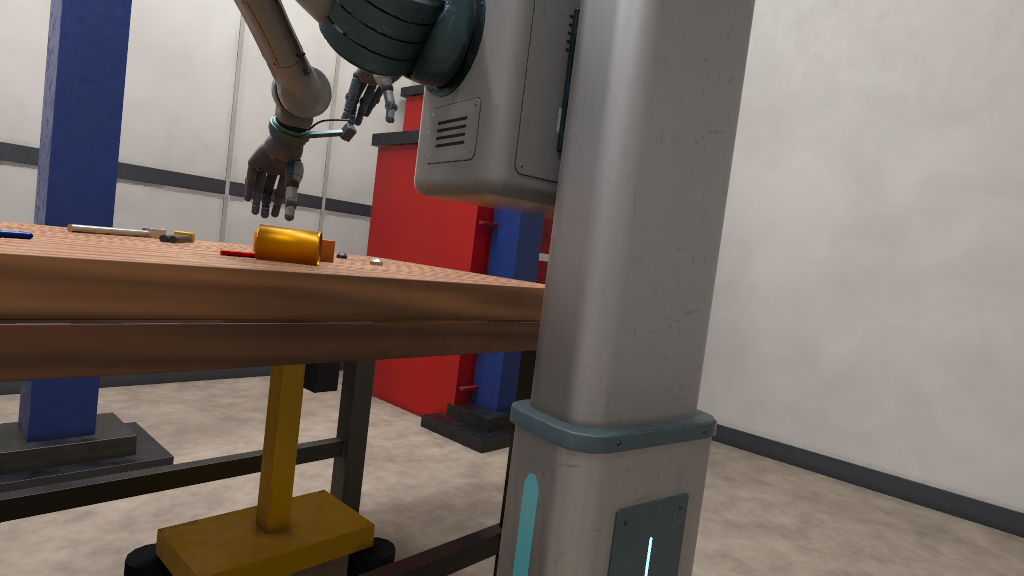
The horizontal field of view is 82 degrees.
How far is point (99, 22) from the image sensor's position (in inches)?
73.40

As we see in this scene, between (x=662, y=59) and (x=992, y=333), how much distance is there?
2.883 m

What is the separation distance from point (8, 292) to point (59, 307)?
0.150 ft

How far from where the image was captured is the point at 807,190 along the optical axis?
3088 millimetres

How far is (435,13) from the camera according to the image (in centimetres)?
55.4

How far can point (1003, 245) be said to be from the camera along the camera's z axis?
255.0 cm

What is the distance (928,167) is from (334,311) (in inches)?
116.03

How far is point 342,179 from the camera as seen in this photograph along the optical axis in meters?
3.850

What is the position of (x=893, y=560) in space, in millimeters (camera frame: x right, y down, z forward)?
(1359, 970, 2093)

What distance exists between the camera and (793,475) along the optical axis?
291.2 cm

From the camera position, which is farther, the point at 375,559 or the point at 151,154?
the point at 151,154

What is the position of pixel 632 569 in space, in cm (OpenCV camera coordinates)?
(10.7, 25.1, 52.3)

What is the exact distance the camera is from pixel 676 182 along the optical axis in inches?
20.57

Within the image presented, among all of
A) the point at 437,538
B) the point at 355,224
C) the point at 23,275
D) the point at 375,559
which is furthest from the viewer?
the point at 355,224

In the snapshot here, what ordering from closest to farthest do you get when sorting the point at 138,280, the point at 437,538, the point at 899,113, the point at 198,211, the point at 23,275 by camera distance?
the point at 23,275 < the point at 138,280 < the point at 437,538 < the point at 899,113 < the point at 198,211

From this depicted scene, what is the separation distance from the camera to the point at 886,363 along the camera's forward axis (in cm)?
282.0

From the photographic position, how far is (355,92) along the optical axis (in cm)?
111.2

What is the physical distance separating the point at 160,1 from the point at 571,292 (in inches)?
133.60

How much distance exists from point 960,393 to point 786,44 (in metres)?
1.949

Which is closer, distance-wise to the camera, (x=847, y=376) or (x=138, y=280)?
(x=138, y=280)

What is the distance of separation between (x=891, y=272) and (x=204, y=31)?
3712mm

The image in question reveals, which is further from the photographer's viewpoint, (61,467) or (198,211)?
(198,211)

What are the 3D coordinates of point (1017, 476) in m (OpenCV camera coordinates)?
(2.141, 0.798, 2.489)
